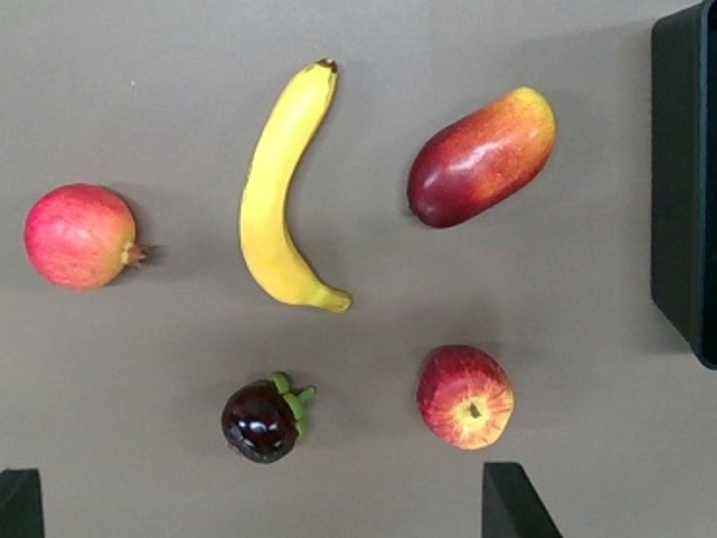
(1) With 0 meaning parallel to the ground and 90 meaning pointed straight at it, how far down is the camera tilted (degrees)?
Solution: 74
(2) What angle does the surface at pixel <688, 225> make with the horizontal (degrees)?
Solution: 87
